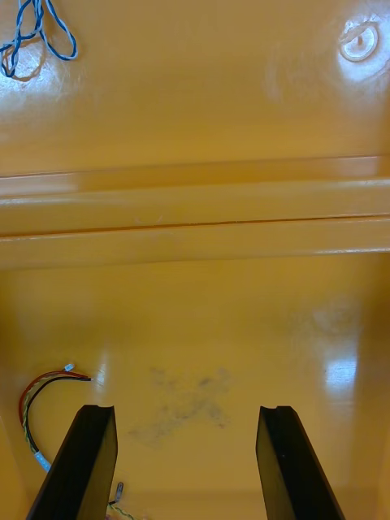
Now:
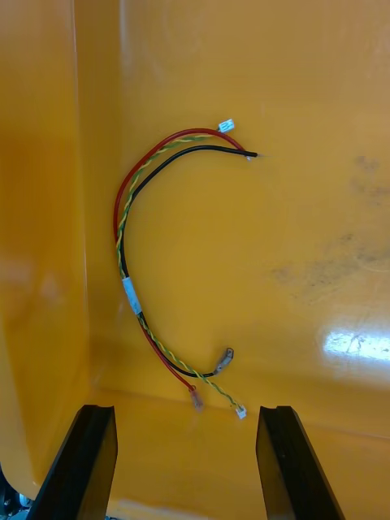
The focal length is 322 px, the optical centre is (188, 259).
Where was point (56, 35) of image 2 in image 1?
out of view
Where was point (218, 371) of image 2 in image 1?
[117, 500]
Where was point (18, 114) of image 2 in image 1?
out of view
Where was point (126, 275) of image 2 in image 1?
[36, 451]
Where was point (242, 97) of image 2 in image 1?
[74, 351]
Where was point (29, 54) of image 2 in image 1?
out of view
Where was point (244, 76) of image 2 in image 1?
[71, 342]
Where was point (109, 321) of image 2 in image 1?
[34, 479]
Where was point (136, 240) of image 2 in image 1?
[38, 429]
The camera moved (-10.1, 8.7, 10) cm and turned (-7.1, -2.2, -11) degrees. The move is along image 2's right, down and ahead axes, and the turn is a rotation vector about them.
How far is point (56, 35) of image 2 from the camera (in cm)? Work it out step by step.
In image 1: out of view, so can't triangulate
Depth ~ 12.2 cm
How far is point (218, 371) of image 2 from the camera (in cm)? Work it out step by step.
In image 1: (117, 500)
Lens distortion: small
Without the rotation = (117, 500) rotated by (7.1, 2.2, 11) degrees = (97, 426)
Parallax in x = 97 - 218 = -121 px
Pixels from centre = 97 - 188 = -91 px
Depth = (focal length * move right - pixels from centre * move ahead) / parallax = (322 * (-10.1) - (-91) * 10) / (-121) = (-3252.2 - (-910)) / (-121) = -2342.2 / (-121) = 19.4 cm
